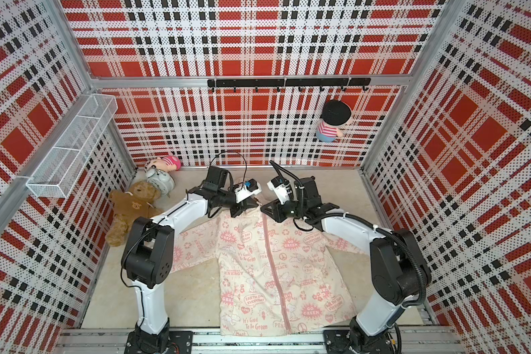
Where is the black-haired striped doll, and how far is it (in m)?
(335, 113), 0.942 m
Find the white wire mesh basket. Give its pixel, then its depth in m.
(56, 175), 0.697 m
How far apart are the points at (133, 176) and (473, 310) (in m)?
1.38
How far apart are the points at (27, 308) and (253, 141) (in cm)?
99.3
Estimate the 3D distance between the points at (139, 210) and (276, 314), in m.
0.65
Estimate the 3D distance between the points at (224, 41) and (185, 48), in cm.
13.7
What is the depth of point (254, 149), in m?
1.23
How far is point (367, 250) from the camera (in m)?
0.54
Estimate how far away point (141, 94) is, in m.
0.97
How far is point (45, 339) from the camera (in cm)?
71.2
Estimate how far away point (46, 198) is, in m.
0.72
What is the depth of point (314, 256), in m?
0.92
